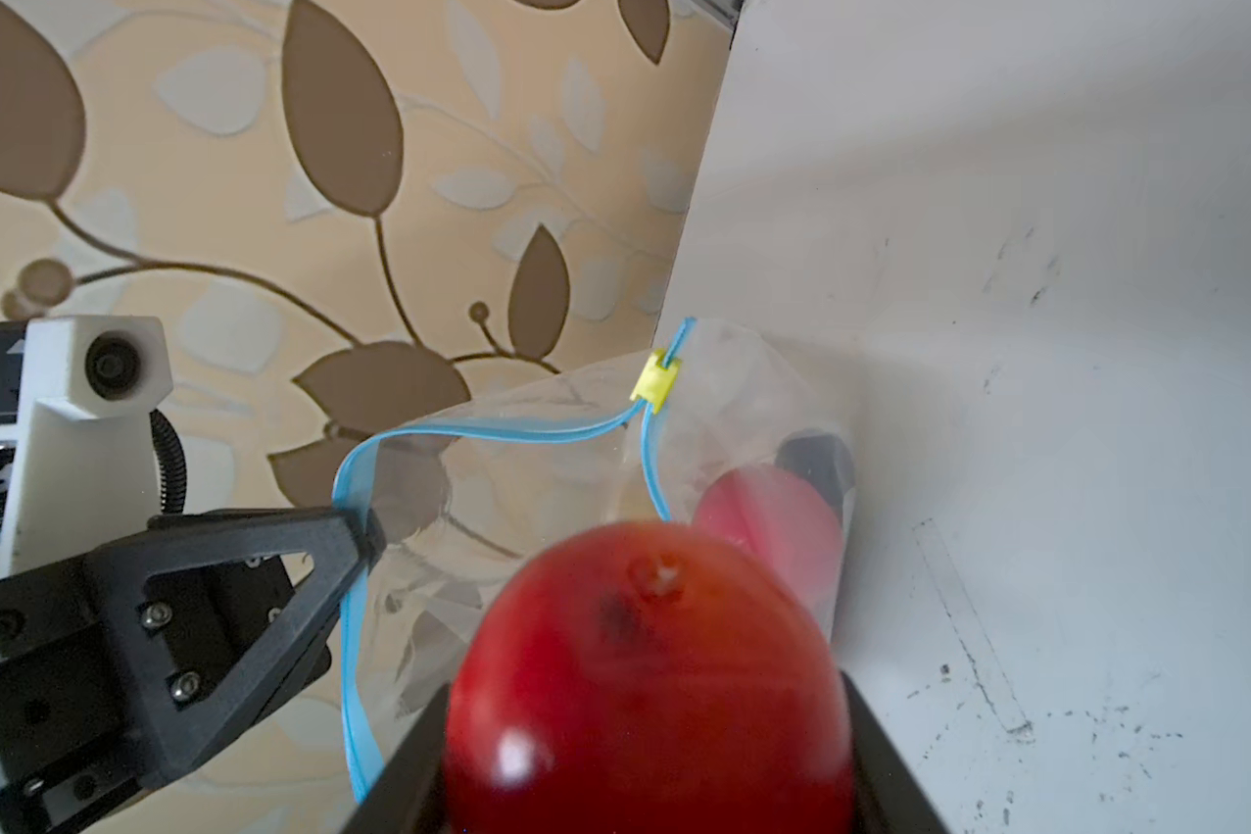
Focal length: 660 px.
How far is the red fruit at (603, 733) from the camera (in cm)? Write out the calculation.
Physical size ≈ 4.3 cm
Edge pixels: (447, 733), (848, 733)
Size in the image = 848 − 447 = 401 px
Depth = focal length × physical size / size in the image = 660 × 4.3 / 401 = 7.1 cm
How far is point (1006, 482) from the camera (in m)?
0.29
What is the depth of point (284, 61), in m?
0.48
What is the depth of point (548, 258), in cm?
59.5
